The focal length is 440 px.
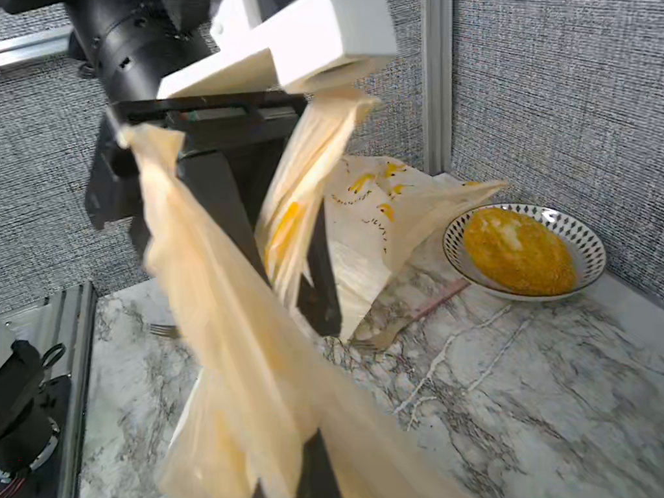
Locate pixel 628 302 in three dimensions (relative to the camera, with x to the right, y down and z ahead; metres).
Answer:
(0.377, 0.060, 0.601)

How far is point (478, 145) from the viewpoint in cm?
87.7

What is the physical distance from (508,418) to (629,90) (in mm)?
409

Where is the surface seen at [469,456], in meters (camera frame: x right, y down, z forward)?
(0.135, 0.192, 0.471)

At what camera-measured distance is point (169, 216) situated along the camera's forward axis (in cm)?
8.5

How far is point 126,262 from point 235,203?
73.8cm

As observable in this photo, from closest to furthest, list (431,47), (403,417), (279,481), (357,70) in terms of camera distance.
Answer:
(279,481)
(357,70)
(403,417)
(431,47)

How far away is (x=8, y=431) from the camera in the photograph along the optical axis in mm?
460

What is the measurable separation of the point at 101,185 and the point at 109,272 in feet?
2.386

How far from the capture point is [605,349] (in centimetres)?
55.0

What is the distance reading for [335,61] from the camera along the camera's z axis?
117 mm

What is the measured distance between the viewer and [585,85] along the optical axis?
622mm

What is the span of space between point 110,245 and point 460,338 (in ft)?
2.021

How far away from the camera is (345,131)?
0.481ft

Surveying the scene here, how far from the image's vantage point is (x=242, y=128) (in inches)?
6.85

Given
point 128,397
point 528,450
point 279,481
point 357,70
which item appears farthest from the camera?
point 128,397

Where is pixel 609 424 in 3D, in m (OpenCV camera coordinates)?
(0.276, 0.161, 0.481)

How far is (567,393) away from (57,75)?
793 mm

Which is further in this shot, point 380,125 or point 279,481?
point 380,125

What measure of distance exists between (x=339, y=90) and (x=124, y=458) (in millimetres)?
517

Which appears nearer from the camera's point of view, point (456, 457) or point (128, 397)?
point (456, 457)

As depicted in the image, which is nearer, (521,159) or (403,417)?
(403,417)

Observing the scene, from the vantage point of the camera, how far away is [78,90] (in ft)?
2.103
